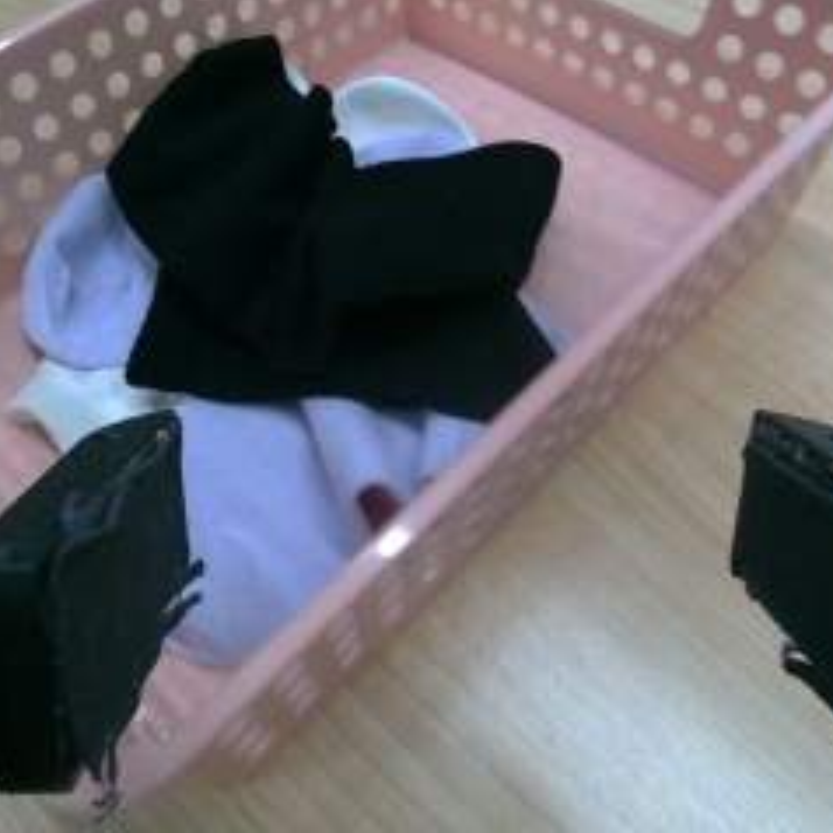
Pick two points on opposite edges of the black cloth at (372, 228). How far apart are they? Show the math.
Actual span ~ 14.1 cm
Edge pixels: (124, 211), (536, 240)
Span in pixels = sqrt((536 - 124)**2 + (240 - 211)**2) = 413 px
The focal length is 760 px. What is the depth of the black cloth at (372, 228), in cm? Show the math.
Depth = focal length * actual span / span in pixels = 760 * 14.1 / 413 = 25.9 cm
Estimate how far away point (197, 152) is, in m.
0.268
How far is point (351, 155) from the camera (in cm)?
26.9
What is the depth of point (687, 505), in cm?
23.0
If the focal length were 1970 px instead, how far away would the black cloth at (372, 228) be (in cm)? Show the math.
Depth = focal length * actual span / span in pixels = 1970 * 14.1 / 413 = 67.3 cm
